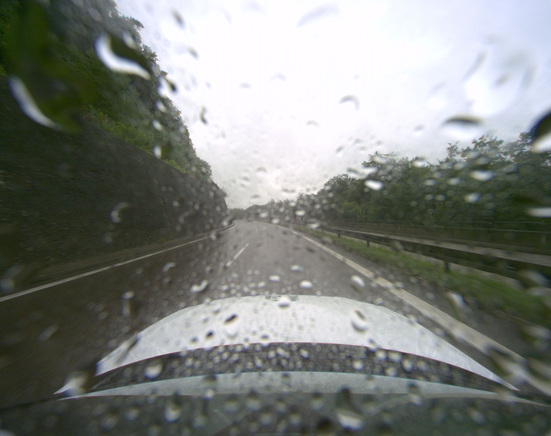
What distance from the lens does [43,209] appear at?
665 cm

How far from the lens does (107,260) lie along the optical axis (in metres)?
7.74

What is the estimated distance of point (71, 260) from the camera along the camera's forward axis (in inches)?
280

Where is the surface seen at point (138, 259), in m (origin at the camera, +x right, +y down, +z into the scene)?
(-5.70, 1.70, 8.36)

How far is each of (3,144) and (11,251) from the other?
126 inches

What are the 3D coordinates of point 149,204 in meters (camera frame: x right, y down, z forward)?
(-7.96, -0.72, 12.65)

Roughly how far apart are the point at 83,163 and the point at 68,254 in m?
4.13

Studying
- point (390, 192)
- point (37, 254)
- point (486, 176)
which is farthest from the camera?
point (390, 192)

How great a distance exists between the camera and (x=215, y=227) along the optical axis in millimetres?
27074

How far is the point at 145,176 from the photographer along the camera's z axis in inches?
523

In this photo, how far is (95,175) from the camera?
9.23m

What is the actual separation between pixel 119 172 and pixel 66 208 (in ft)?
13.5

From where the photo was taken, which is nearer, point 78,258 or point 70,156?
point 78,258

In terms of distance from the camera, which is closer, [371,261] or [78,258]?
[371,261]

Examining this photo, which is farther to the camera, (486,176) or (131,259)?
(486,176)

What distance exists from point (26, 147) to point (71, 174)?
1486 millimetres

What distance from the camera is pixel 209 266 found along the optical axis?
675 cm

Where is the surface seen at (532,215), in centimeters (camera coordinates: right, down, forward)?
(1737, -9, 1412)

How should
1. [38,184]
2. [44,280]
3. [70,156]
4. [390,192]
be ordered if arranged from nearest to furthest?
[44,280]
[38,184]
[70,156]
[390,192]

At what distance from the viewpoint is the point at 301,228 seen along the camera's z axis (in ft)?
76.6

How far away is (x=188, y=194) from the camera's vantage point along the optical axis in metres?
20.0

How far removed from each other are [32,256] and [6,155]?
3.06 metres

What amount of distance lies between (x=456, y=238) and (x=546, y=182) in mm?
7034
